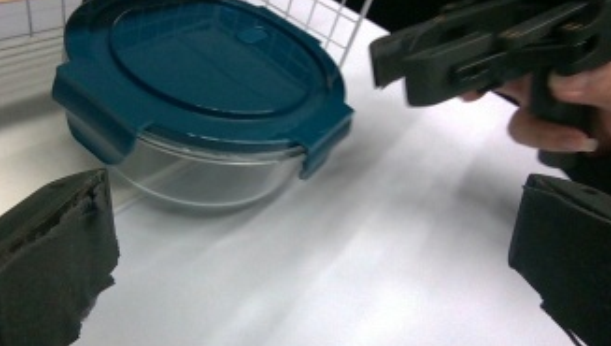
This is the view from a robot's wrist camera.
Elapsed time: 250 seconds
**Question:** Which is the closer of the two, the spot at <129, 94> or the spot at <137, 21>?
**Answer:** The spot at <129, 94>

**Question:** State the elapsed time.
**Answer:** The elapsed time is 250 seconds.

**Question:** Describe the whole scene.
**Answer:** A round clear container with a dark teal lid rests on a white surface, next to a white wire rack or basket. On the right, a hand holds a black device with two protruding parts. Dark gripper jaws show at the left and right edges of the photo.

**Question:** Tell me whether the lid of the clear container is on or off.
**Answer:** The lid is on the container.

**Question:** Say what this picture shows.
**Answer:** It shows a lidded clear container on a white surface, with a person's hand holding a black device nearby and dark gripper jaws at the edges.

